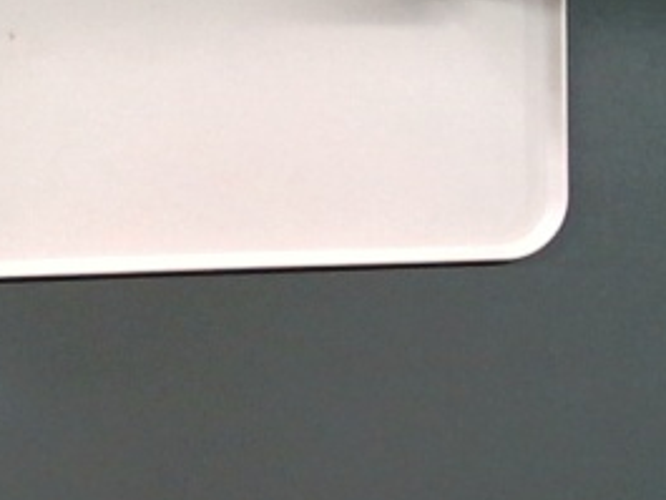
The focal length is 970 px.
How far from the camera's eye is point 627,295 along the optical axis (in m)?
0.561

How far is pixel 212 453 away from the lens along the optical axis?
0.543 meters

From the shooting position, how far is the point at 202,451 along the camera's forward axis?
1.778 ft

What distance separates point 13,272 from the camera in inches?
20.89

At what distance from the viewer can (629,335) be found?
1.842 feet

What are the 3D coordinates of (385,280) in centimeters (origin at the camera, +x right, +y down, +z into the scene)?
(2.9, 1.8, 55.2)

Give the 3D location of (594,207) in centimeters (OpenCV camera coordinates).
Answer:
(14.4, -2.2, 56.0)

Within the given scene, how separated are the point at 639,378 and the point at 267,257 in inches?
8.70

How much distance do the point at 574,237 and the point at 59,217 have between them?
288 millimetres

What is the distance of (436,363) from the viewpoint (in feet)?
1.816

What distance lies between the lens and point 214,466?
54.3 centimetres

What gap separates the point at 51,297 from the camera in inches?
21.09

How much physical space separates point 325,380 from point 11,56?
25.2 cm

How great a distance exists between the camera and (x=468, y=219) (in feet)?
1.826

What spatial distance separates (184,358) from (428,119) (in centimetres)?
19.0

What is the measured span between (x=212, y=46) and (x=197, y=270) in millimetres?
124

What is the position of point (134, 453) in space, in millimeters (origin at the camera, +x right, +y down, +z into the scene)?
(-114, 116, 539)

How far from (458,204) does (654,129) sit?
0.115 m
